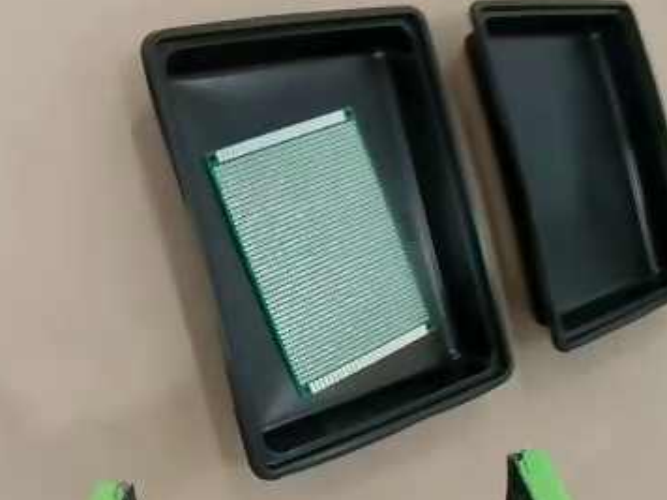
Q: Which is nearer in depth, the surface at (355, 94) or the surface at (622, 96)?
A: surface at (355, 94)
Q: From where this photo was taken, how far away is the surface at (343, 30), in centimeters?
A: 30.4
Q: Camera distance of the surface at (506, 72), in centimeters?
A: 37.2
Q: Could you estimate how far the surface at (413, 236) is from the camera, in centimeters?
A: 33.6
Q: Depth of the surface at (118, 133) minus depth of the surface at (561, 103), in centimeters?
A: -10.9
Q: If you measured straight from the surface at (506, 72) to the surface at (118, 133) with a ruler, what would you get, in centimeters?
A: 21.9
